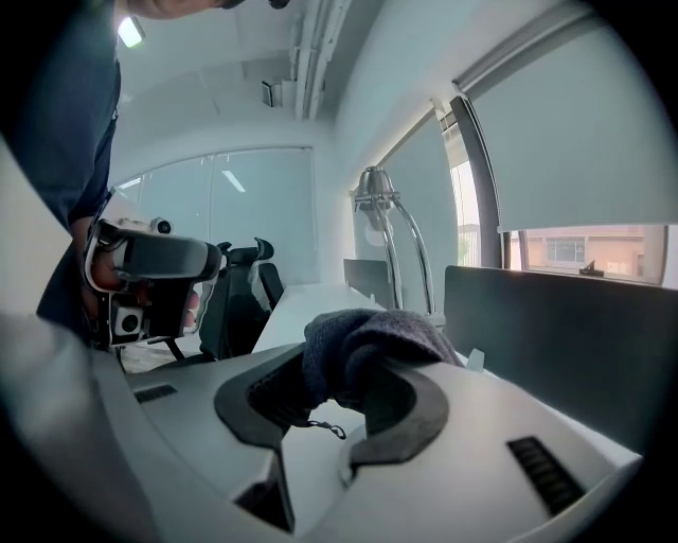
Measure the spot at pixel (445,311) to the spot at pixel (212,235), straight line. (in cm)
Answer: 207.9cm.
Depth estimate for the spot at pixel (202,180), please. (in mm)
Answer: 1387mm.
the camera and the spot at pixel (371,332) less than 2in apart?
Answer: No.
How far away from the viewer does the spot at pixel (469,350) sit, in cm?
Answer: 31.1cm.
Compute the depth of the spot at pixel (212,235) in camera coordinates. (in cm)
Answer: 148.9cm.
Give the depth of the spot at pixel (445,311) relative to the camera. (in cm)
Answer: 39.9cm.
